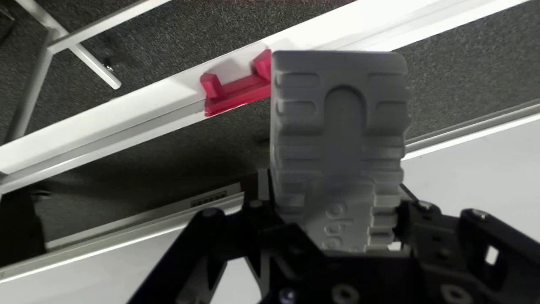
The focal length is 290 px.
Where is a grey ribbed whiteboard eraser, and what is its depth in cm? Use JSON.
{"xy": [341, 127], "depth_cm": 12.3}
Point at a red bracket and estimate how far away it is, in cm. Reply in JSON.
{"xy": [236, 90], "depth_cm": 46.4}
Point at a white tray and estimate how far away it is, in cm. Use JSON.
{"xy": [105, 113], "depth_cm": 49.8}
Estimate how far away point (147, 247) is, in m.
0.413
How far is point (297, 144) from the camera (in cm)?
12.3
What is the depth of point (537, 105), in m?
0.340
